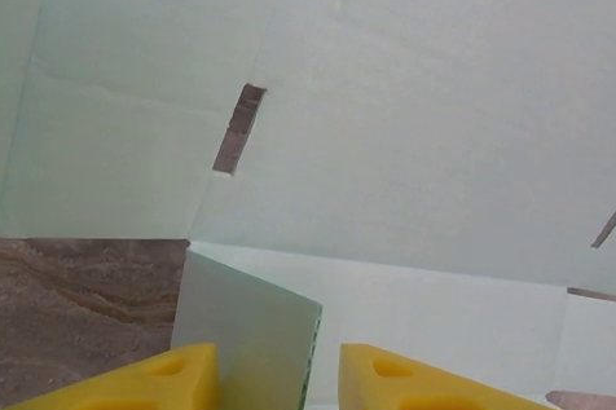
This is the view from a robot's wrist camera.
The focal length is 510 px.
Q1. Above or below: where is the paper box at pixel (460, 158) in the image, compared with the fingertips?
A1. Above

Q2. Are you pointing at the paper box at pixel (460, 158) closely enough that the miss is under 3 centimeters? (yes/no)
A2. No

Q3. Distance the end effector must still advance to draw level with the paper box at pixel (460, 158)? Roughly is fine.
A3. About 6 centimeters

